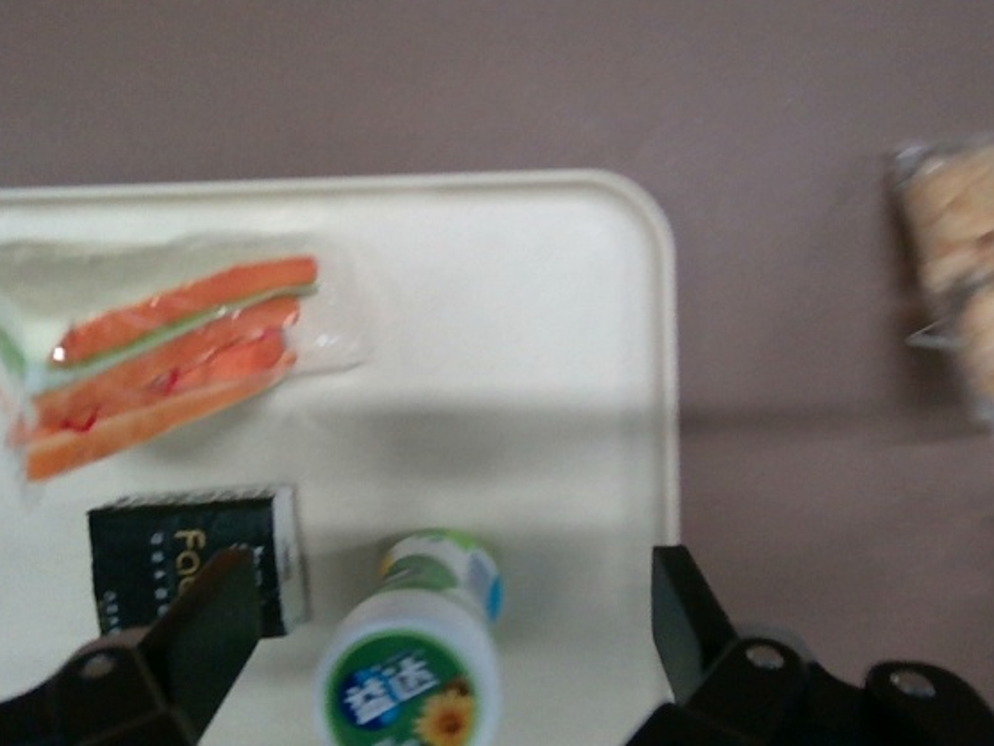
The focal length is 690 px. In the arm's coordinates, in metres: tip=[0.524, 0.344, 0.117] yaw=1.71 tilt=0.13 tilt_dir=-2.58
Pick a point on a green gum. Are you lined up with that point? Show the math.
Green gum: at (411, 648)
Going straight down, the gripper lands at: (498, 446)
Gap right in the picture ≈ -0.020 m
Gap up in the picture ≈ -0.043 m
Picture right, in the arm's axes = (cos(yaw), sin(yaw)) = (cos(1.71), sin(1.71)) = (-0.139, 0.990)
Picture up, in the arm's axes = (-sin(yaw), cos(yaw)) = (-0.990, -0.139)
Move = gap right * picture right + gap up * picture up = -0.020 * (-0.139, 0.990) + (-0.043) * (-0.990, -0.139) = (0.045, -0.014) m
New position = tip + move = (0.524, 0.344) + (0.045, -0.014) = (0.569, 0.330) m
Length of the move = sqrt(0.045^2 + (-0.014)^2) = 0.047 m
Lined up (within 0.02 m)? 0.047 >= 0.02, so no
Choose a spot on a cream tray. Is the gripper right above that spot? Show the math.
Cream tray: at (514, 354)
Going straight down, the gripper lands at: (498, 446)
Gap right in the picture ≈ 0.007 m
Gap up in the picture ≈ 0.037 m
Picture right, in the arm's axes = (cos(yaw), sin(yaw)) = (cos(1.71), sin(1.71)) = (-0.139, 0.990)
Picture up, in the arm's axes = (-sin(yaw), cos(yaw)) = (-0.990, -0.139)
Move = gap right * picture right + gap up * picture up = 0.007 * (-0.139, 0.990) + 0.037 * (-0.990, -0.139) = (-0.038, 0.002) m
New position = tip + move = (0.524, 0.344) + (-0.038, 0.002) = (0.486, 0.346) m
Length of the move = sqrt((-0.038)^2 + 0.002^2) = 0.038 m
Lined up (within 0.02 m)? 0.038 >= 0.02, so no
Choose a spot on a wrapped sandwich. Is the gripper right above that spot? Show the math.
Wrapped sandwich: at (157, 354)
Going straight down, the gripper lands at: (498, 446)
Gap right in the picture ≈ -0.099 m
Gap up in the picture ≈ 0.043 m
Picture right, in the arm's axes = (cos(yaw), sin(yaw)) = (cos(1.71), sin(1.71)) = (-0.139, 0.990)
Picture up, in the arm's axes = (-sin(yaw), cos(yaw)) = (-0.990, -0.139)
Move = gap right * picture right + gap up * picture up = -0.099 * (-0.139, 0.990) + 0.043 * (-0.990, -0.139) = (-0.029, -0.104) m
New position = tip + move = (0.524, 0.344) + (-0.029, -0.104) = (0.495, 0.240) m
Length of the move = sqrt((-0.029)^2 + (-0.104)^2) = 0.108 m
Lined up (within 0.02 m)? 0.108 >= 0.02, so no
